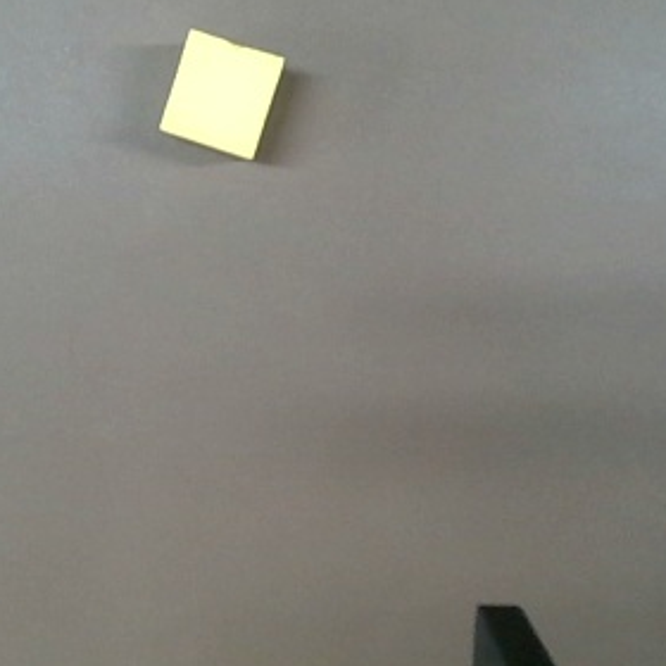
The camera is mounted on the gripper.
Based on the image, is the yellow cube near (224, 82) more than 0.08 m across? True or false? False
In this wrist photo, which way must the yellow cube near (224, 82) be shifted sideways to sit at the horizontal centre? right
